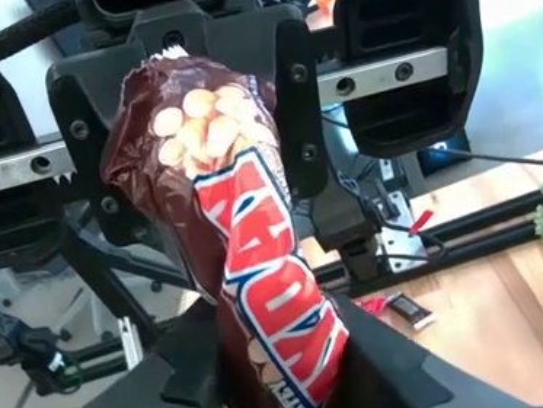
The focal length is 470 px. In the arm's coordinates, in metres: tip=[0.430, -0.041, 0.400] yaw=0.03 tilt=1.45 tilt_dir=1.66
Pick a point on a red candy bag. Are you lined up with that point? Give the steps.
Red candy bag: at (194, 165)
Spot straight below the gripper: (287, 317)
Error right in the picture ≈ 0.000 m
Error up in the picture ≈ -0.004 m
Picture right, in the arm's axes = (cos(yaw), sin(yaw)) = (cos(0.03), sin(0.03)) = (1.000, 0.030)
Picture up, in the arm's axes = (-sin(yaw), cos(yaw)) = (-0.030, 1.000)
Move = error right · picture right + error up · picture up = 0.000 · (1.000, 0.030) + (-0.004) · (-0.030, 1.000) = (0.000, -0.004) m
New position = tip + move = (0.430, -0.041) + (0.000, -0.004) = (0.430, -0.045) m
Length of the move = √(0.000² + (-0.004)²) = 0.004 m
Lined up (within 0.02 m)? 0.004 < 0.02, so yes
